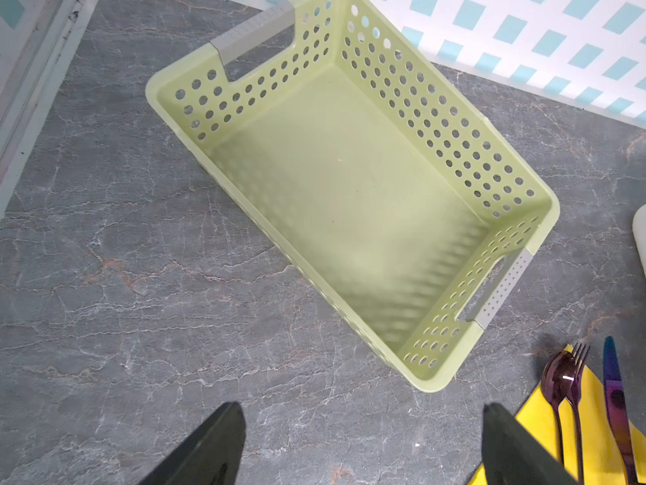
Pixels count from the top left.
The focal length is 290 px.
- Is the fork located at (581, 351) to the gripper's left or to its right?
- Going by the photo, right.
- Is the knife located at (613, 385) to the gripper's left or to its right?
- Going by the photo, right.
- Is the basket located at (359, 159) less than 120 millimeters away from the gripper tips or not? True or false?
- False
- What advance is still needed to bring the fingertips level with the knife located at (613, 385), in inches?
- 6.4 inches from the fingertips.
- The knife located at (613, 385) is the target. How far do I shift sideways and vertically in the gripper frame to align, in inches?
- To center the knife located at (613, 385) on the tool axis, the gripper moves 11.0 inches to the right and 7.0 inches down.
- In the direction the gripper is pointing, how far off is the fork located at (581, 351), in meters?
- That'd be 0.176 meters.
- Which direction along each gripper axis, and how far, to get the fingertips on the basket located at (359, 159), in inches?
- Move the gripper 0.1 inches to the right, 1.2 inches up and 10.7 inches forward.
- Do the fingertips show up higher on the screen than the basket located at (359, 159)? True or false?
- False.
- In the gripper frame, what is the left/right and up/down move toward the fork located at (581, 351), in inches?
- The in-plane displacement from the gripper axis to the fork located at (581, 351) amounts to 9.5 inches to the right and 5.6 inches down.
